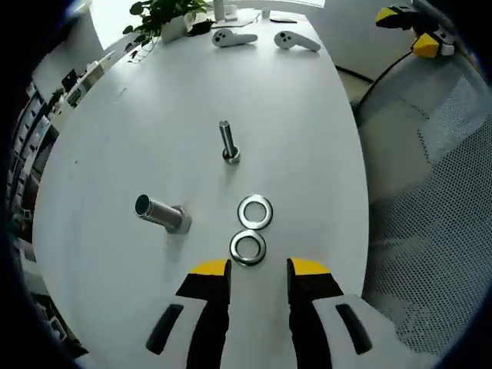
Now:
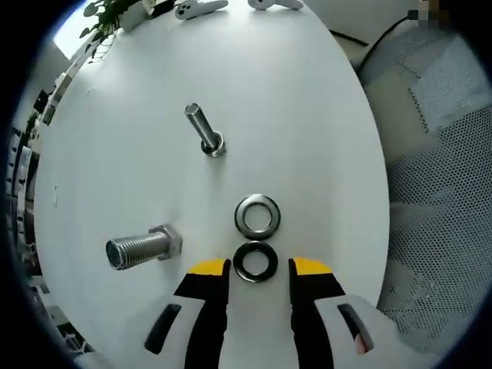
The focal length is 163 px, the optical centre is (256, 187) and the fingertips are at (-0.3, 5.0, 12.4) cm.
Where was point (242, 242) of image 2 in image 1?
[240, 229]
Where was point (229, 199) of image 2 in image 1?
[236, 197]
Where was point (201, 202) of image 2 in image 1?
[213, 194]
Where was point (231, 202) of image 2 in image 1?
[236, 198]
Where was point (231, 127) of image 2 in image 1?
[246, 145]
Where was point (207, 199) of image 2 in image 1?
[218, 193]
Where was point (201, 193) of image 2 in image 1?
[215, 188]
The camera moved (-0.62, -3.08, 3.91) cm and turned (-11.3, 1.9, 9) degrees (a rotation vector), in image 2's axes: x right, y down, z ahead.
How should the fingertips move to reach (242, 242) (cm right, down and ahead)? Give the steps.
Match in image 1: (240, 229)
Lens distortion: small
With the camera's turn undone = (240, 229) rotated by (11.3, -1.9, -9) degrees = (239, 198)
Disparity in y = 198 - 242 = -44 px
Pixels from centre = 198 - 187 = 11 px
Depth = (focal length * move down - pixels from centre * move ahead) / disparity = (163 * (-3.08) - 11 * 3.91) / (-44) = (-502.04 - 43.01) / (-44) = -545.05 / (-44) = 12.4 cm
Right of the camera = (x - centre x) * depth / focal length = (242 - 256) * 12.4 / 163 = -1.1 cm
Down from the camera = (y - centre y) * depth / focal length = (242 - 187) * 12.4 / 163 = 4.2 cm
From the fingertips = (right, down, depth) - fingertips = (-1.1, 4.2, 12.4) - (-0.3, 5.0, 12.4) = (-0.8, -0.8, 0.0) cm
Between the fingers? yes
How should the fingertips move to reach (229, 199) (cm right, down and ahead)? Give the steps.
Match in image 1: (236, 197)
Lens distortion: small
With the camera's turn undone = (236, 197) rotated by (11.3, -1.9, -9) degrees = (230, 168)
Disparity in y = 168 - 199 = -31 px
Pixels from centre = 168 - 187 = -19 px
Depth = (focal length * move down - pixels from centre * move ahead) / disparity = (163 * (-3.08) - (-19) * 3.91) / (-31) = (-502.04 - (-74.29)) / (-31) = -427.75 / (-31) = 13.8 cm
Right of the camera = (x - centre x) * depth / focal length = (229 - 256) * 13.8 / 163 = -2.3 cm
Down from the camera = (y - centre y) * depth / focal length = (199 - 187) * 13.8 / 163 = 1.0 cm
From the fingertips = (right, down, depth) - fingertips = (-2.3, 1.0, 13.8) - (-0.3, 5.0, 12.4) = (-2.0, -4.0, 1.4) cm
Between the fingers? no
